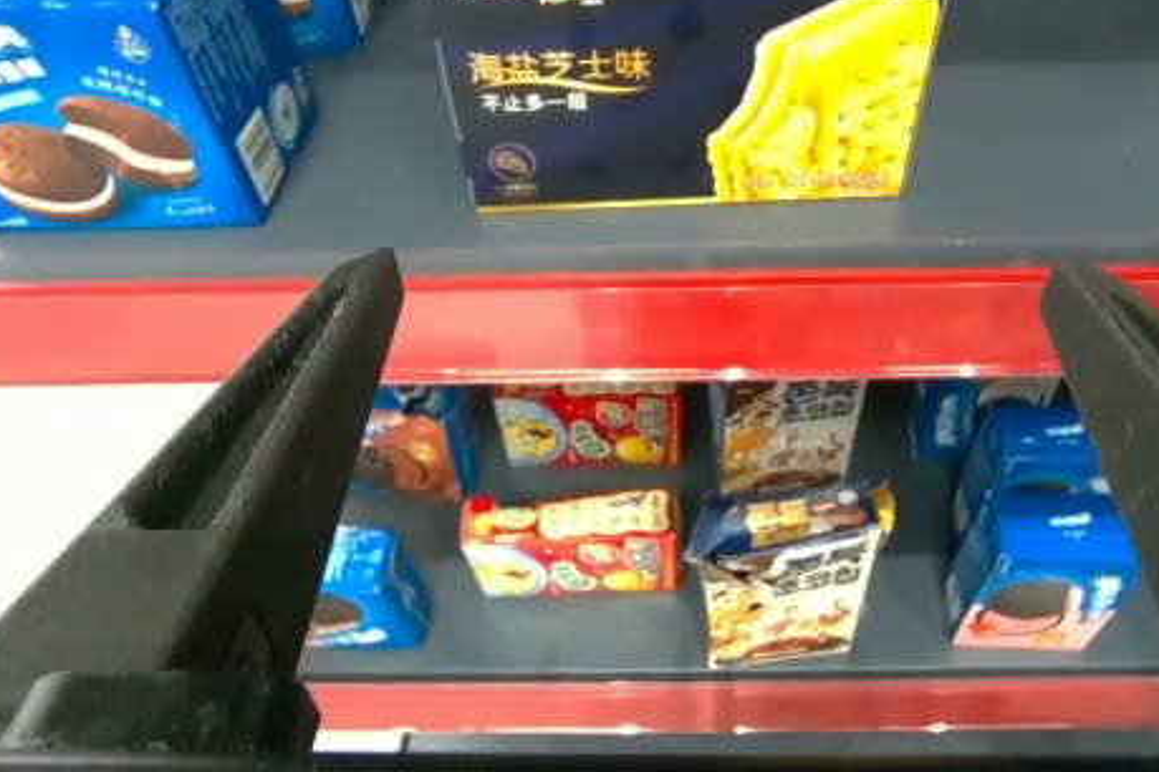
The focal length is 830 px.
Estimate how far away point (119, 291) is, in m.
0.287
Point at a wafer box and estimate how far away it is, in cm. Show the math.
Pixel: (688, 23)
Edges: (438, 47), (938, 34)
Apparent size = sqrt((938 - 438)^2 + (47 - 34)^2) = 500 px
Physical size: about 15.6 cm
Distance = focal length * physical size / apparent size = 830 * 15.6 / 500 = 25.9 cm
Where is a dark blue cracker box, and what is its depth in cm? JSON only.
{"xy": [77, 54], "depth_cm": 25.3}
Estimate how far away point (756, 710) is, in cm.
58.1
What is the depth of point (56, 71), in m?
0.258
